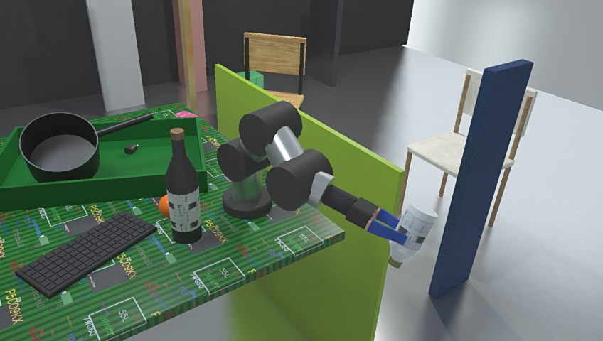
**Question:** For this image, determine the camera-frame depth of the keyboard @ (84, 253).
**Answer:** Approximately 1.10 m.

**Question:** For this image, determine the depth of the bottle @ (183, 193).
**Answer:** Approximately 1.10 m.

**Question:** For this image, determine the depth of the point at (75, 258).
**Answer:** Approximately 1.08 m.

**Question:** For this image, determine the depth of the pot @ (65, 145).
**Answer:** Approximately 1.42 m.

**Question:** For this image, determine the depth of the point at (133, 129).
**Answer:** Approximately 1.63 m.

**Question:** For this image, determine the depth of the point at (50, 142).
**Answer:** Approximately 1.41 m.

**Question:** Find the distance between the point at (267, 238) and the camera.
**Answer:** Approximately 1.21 m.

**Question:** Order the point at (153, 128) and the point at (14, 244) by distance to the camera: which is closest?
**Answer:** The point at (14, 244).

